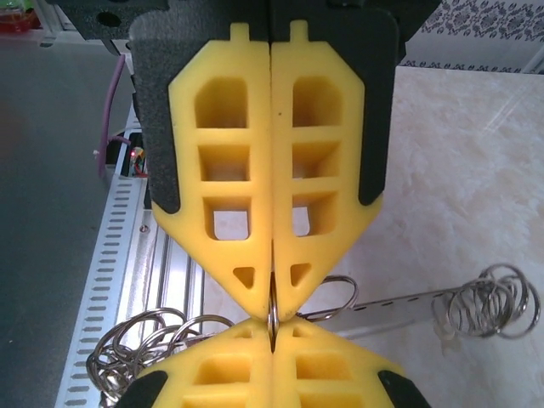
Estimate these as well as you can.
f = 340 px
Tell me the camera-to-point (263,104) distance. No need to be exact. 0.07 metres
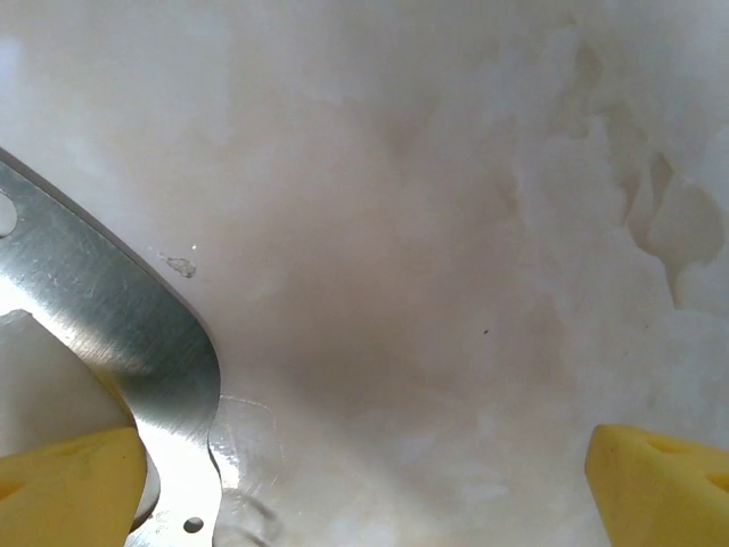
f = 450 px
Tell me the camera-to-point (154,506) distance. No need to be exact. 0.10 metres
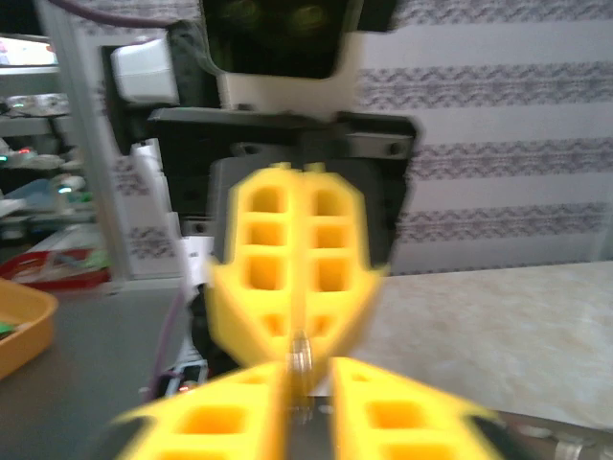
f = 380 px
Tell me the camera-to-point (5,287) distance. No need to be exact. 0.59 metres
